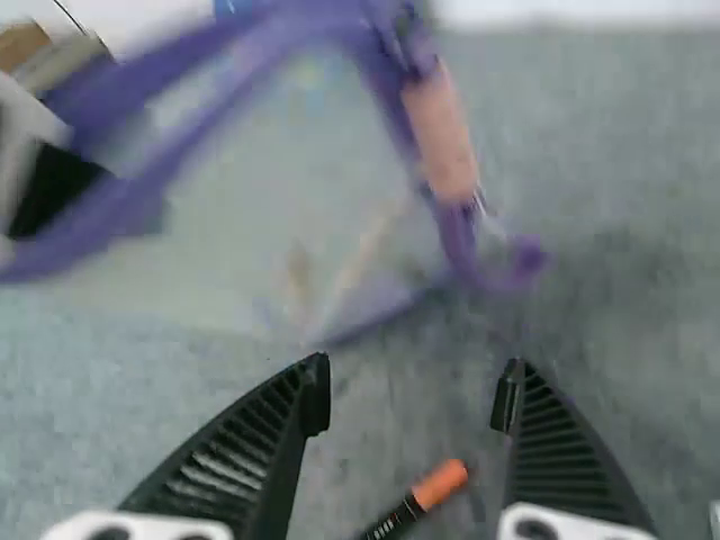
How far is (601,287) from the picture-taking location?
268 millimetres

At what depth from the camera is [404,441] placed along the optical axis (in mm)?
252

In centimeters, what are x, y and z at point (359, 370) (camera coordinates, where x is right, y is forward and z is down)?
(-0.7, 28.8, 5.7)

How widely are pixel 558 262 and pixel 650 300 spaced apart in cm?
5.1

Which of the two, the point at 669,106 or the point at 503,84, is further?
the point at 503,84

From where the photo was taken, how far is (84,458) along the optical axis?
0.323m

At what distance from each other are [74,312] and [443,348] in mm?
325

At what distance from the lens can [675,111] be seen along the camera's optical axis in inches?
12.97

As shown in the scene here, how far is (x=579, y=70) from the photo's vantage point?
1.282 feet

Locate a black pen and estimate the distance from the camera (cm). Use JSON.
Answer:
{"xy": [422, 495], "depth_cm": 22.9}

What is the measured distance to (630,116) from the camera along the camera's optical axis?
0.341 meters

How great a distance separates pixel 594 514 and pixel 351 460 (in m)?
0.193

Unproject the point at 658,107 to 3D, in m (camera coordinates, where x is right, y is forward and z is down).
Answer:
(0.190, 0.337, -0.108)

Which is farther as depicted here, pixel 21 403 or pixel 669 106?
pixel 21 403

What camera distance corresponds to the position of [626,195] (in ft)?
0.987

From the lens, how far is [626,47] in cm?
38.8

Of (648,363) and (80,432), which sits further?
(80,432)

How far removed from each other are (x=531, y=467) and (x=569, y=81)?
0.368 m
